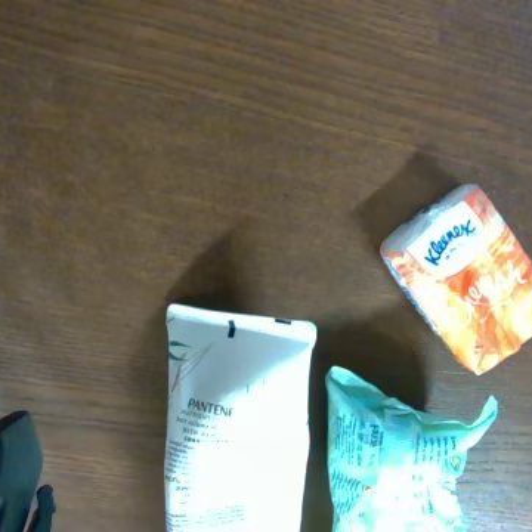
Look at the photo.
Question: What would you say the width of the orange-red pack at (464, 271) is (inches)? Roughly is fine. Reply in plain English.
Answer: Around 2 in, I'd say.

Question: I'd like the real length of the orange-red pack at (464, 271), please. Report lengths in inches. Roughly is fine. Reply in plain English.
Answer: I'd guess 3 in.

